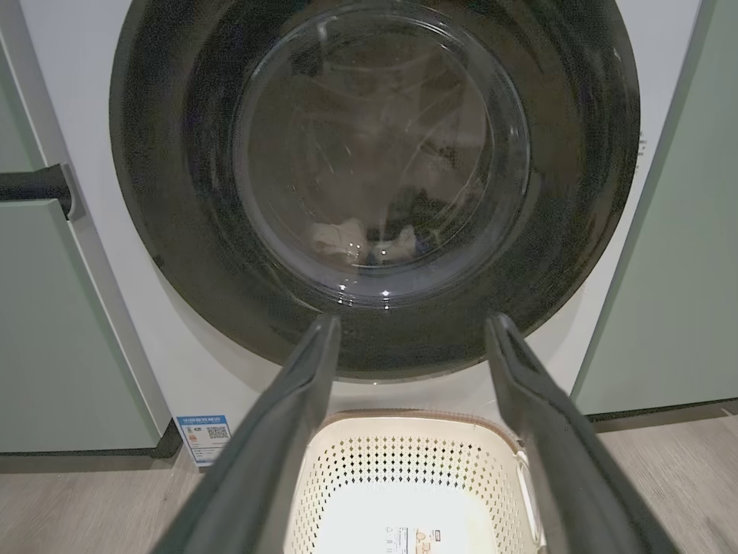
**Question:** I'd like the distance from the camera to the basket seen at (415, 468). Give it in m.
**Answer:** 0.578m

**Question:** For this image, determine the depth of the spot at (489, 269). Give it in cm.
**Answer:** 41.9cm

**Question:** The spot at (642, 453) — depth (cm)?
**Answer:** 62.1cm

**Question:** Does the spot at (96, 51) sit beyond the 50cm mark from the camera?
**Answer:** nope

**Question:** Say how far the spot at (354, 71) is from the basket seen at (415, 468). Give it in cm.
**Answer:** 54.6cm

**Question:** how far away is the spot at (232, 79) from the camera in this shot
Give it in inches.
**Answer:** 13.3in

